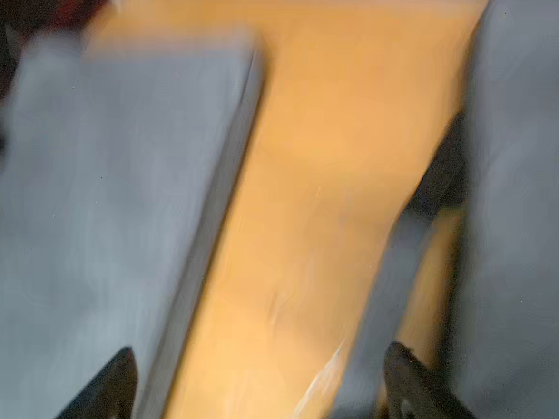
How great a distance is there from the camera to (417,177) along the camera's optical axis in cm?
22.0

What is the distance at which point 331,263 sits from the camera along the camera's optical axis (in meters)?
0.212

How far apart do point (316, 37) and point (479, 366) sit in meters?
0.266

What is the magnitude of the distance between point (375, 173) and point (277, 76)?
0.127 metres

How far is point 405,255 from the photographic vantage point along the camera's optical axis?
20.2cm

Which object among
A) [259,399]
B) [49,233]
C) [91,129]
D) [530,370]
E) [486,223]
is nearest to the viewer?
[530,370]

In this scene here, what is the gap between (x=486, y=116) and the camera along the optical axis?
189 millimetres

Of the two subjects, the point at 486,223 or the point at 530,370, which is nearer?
the point at 530,370

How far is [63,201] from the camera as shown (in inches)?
9.22

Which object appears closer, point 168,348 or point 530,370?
point 530,370

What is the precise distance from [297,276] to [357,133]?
0.357 ft

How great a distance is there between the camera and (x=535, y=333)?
14.8 cm

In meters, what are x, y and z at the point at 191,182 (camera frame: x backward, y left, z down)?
(-0.215, 0.061, -0.018)

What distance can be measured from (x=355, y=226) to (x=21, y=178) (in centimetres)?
28.4

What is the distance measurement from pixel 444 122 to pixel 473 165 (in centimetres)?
5.8

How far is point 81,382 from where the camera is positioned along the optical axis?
0.591 feet

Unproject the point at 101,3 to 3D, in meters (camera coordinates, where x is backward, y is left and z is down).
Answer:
(-0.463, 0.286, -0.310)

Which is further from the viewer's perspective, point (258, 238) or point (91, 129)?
point (91, 129)

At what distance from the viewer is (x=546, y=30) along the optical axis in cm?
20.2

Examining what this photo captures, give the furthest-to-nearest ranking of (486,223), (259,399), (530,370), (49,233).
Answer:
1. (49,233)
2. (259,399)
3. (486,223)
4. (530,370)

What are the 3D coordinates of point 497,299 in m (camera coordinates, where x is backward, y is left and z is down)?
(-0.156, -0.095, 0.036)

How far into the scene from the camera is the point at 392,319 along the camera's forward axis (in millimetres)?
191

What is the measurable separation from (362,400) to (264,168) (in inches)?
5.91
